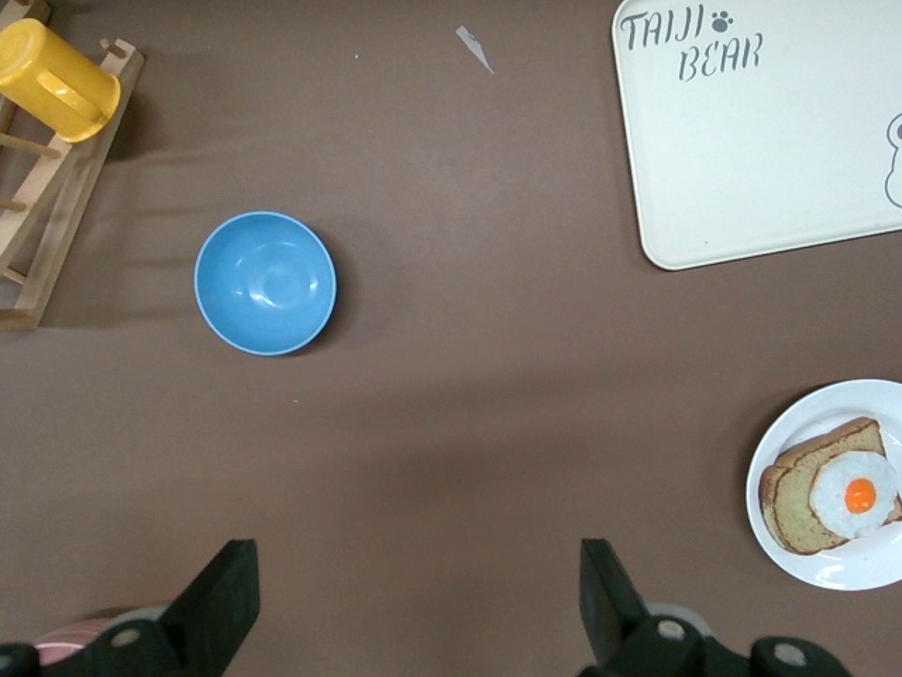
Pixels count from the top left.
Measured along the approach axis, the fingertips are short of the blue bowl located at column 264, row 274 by 39.5 cm.
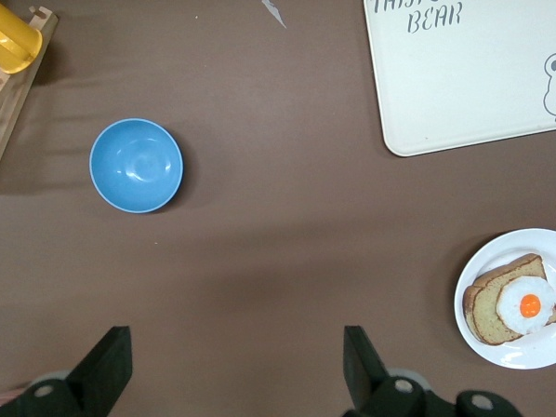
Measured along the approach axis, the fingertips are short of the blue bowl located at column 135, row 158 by 39.4 cm.
